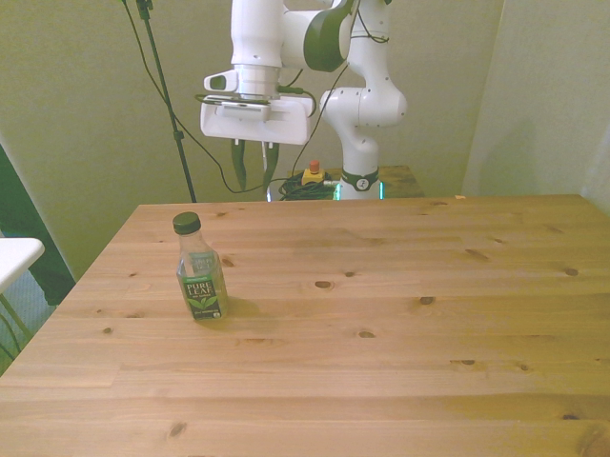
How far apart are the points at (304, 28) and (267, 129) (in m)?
0.178
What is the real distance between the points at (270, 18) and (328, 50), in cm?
10.9
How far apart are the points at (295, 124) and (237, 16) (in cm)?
18.8
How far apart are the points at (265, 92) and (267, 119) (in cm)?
4.7
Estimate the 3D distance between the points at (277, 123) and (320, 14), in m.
0.190
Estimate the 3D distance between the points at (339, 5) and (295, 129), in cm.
23.0
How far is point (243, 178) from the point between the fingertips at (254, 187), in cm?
2.7
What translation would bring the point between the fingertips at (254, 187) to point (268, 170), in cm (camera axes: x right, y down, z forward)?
3.0, -2.7, -2.8
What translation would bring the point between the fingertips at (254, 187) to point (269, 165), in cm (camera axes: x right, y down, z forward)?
3.3, -3.7, -3.2
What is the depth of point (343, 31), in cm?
64.0
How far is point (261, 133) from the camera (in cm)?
67.5
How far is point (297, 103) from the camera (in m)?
0.645
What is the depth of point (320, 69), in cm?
67.6
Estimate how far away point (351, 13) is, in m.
0.691
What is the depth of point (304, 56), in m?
0.661
